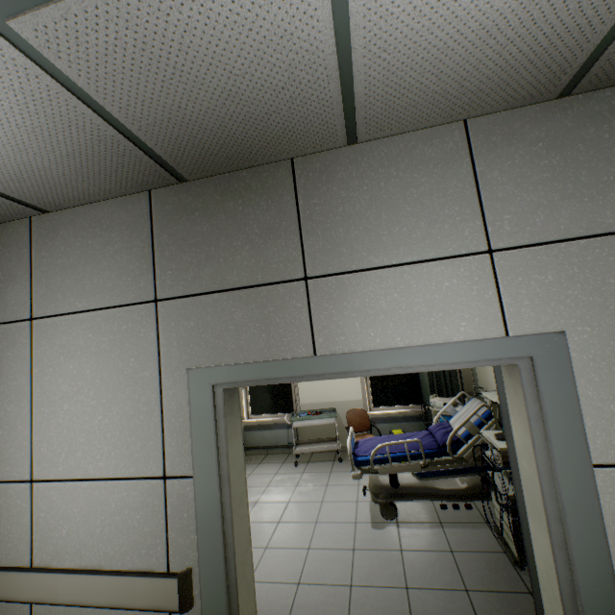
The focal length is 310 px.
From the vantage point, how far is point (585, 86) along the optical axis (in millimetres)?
1412

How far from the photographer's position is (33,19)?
91 centimetres

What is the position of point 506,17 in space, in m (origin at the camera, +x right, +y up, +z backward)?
(0.69, 1.00, -1.06)

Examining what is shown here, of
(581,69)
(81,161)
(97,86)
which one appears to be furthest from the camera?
(81,161)

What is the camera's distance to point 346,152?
1.69 meters

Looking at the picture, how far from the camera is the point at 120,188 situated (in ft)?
6.03

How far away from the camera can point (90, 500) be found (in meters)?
1.79

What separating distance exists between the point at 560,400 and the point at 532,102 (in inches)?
55.2

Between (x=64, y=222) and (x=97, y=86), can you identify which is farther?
(x=64, y=222)

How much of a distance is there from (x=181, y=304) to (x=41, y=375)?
3.46 ft

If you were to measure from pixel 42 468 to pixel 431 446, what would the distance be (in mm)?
3723

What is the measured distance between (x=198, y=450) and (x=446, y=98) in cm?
212

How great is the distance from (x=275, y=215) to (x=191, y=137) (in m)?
0.54

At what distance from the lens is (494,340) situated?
1423 millimetres

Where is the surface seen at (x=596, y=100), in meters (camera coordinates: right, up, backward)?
(1.37, 0.99, -1.46)

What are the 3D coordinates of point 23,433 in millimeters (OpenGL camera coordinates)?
(-1783, -793, -1931)

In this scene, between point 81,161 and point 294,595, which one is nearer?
point 81,161

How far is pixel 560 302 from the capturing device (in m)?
1.41

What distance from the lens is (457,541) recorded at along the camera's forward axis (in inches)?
129

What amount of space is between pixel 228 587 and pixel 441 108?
102 inches

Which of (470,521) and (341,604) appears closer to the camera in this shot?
(341,604)

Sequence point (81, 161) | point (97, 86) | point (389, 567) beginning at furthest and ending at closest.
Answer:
point (389, 567), point (81, 161), point (97, 86)

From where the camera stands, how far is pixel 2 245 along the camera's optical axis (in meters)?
2.11
